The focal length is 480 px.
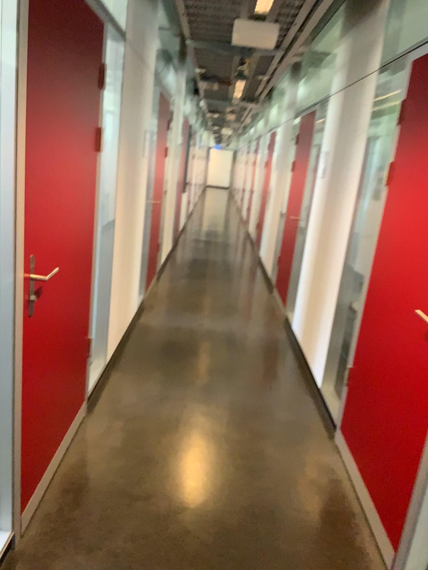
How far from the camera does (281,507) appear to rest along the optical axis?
221 centimetres

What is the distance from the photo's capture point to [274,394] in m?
3.31

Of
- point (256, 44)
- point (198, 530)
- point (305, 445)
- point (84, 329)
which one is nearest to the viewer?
point (198, 530)

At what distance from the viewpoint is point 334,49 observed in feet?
13.2

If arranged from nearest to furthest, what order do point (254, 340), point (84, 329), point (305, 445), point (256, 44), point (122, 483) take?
point (122, 483) < point (84, 329) < point (305, 445) < point (256, 44) < point (254, 340)

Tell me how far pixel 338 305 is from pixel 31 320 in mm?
2102

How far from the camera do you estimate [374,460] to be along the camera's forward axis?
7.32 ft

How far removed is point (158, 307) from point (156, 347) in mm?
1044

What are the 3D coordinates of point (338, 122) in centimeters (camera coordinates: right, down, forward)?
(99, -123, 376)

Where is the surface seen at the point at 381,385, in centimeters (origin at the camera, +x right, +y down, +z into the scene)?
(79, 50, 225)

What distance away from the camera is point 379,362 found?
2.32 metres

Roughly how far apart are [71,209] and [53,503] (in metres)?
1.28

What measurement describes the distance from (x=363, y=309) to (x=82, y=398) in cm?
161

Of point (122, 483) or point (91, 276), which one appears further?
point (91, 276)

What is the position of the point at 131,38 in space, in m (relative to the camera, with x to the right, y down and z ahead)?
(-0.51, -1.50, 2.97)

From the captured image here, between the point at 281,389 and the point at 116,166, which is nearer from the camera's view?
the point at 116,166

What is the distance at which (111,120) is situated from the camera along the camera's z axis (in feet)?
8.48

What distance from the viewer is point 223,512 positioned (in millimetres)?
2143

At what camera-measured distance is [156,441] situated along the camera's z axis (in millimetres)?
2605

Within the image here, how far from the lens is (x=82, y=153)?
2.08 meters

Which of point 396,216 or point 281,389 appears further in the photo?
point 281,389

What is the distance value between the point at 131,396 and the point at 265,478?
1.04 m

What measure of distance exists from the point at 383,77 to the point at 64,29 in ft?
6.28
